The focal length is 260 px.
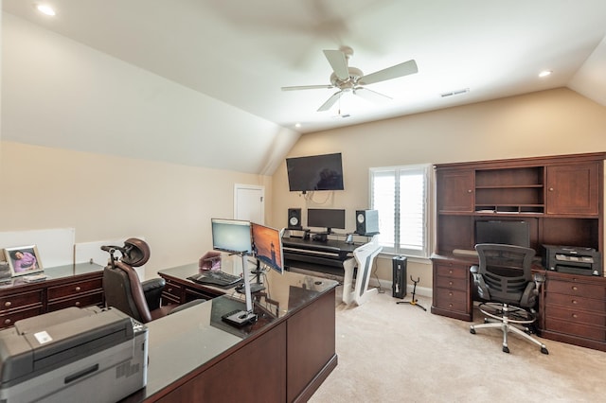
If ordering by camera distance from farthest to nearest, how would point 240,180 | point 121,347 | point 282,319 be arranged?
point 240,180, point 282,319, point 121,347

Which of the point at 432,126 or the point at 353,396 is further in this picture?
the point at 432,126

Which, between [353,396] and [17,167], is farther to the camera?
[17,167]

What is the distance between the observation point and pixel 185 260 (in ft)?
14.4

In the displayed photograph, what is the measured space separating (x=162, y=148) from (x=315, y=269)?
2987 millimetres

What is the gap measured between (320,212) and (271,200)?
1.55 m

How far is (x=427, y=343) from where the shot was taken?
2801mm

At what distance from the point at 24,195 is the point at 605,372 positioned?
19.4 feet

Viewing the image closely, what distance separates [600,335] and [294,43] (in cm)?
423

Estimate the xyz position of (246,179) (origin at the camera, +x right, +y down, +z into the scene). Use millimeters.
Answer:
(-1185, -468, 5504)

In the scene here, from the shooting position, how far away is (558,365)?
2.42 m

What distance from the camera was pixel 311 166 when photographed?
5.09 metres

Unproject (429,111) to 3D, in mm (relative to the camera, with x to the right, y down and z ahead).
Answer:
(2032, -1454, 4207)

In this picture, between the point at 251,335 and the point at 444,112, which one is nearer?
the point at 251,335

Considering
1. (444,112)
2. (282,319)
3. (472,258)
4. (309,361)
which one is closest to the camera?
(282,319)

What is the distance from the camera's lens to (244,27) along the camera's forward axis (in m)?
2.24

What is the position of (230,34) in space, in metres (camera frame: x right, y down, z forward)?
(-0.64, -1.48, 2.31)

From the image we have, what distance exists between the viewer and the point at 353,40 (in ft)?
7.91

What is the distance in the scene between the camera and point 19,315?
7.86 feet

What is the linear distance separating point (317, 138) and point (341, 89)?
2635 millimetres

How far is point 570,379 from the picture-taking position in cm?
223

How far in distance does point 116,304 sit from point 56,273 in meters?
1.61

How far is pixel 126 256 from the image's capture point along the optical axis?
1.86m
